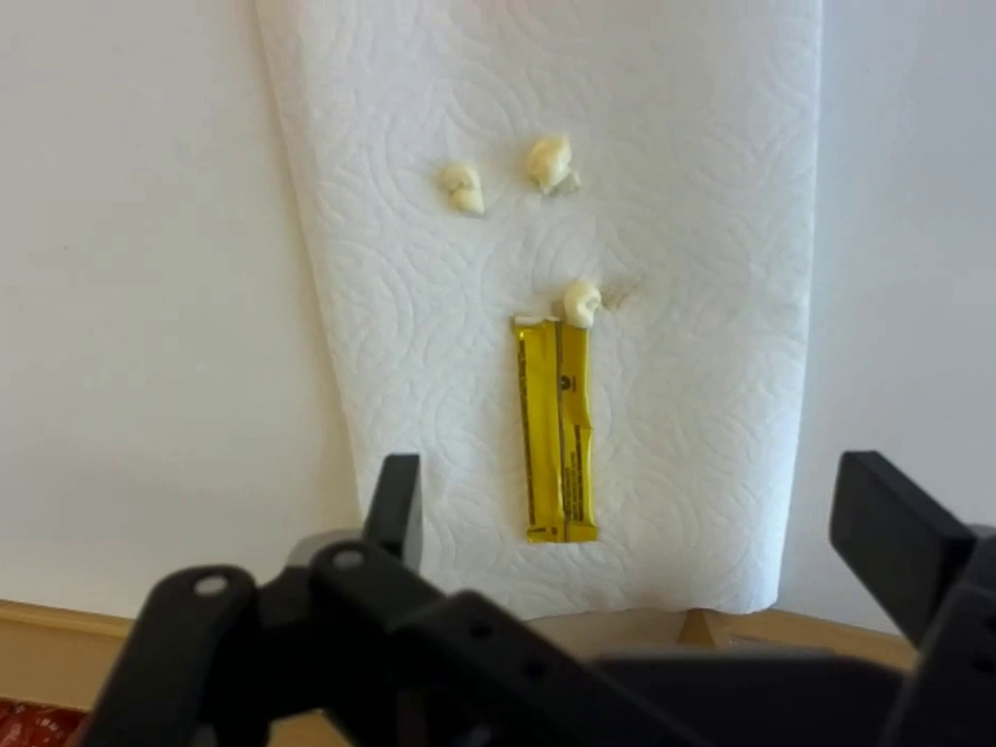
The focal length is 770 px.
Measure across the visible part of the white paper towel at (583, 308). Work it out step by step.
Physical span ~ 17.7 cm
Opposite edges: (322, 308), (807, 308)
Span in the image = 807 - 322 = 485 px
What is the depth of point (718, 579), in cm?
32.3
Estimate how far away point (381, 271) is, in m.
0.284
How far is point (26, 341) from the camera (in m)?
0.306
